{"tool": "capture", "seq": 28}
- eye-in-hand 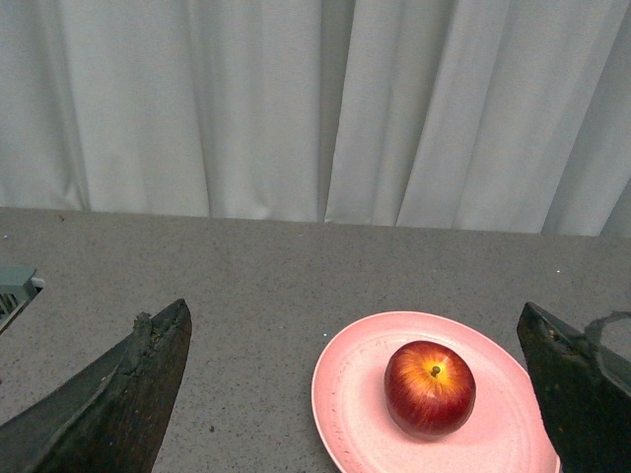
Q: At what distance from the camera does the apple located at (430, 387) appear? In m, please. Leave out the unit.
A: 0.334
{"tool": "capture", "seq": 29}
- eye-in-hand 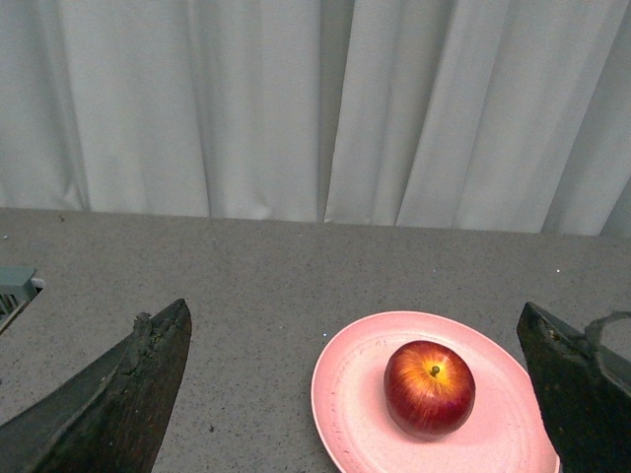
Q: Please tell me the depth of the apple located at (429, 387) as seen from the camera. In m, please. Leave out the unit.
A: 0.334
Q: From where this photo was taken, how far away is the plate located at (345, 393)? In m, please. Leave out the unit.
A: 0.399
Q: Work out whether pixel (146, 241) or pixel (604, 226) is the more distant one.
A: pixel (604, 226)
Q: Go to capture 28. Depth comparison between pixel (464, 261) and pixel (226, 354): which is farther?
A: pixel (464, 261)
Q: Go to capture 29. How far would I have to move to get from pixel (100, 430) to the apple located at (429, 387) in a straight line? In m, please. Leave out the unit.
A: 0.315
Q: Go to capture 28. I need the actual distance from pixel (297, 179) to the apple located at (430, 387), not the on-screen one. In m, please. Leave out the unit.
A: 0.414
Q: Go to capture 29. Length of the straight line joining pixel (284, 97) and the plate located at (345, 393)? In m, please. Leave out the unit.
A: 0.417
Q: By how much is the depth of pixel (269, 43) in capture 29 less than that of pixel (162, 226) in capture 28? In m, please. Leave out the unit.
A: 0.120
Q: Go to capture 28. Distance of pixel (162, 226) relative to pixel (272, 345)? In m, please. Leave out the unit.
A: 0.324
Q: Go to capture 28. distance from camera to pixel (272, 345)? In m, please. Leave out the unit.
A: 0.457
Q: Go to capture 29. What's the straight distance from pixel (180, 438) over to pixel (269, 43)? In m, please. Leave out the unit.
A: 0.492
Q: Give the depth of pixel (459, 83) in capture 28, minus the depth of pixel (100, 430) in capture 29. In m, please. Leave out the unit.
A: 0.494
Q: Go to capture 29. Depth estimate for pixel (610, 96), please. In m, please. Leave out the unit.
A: 0.597
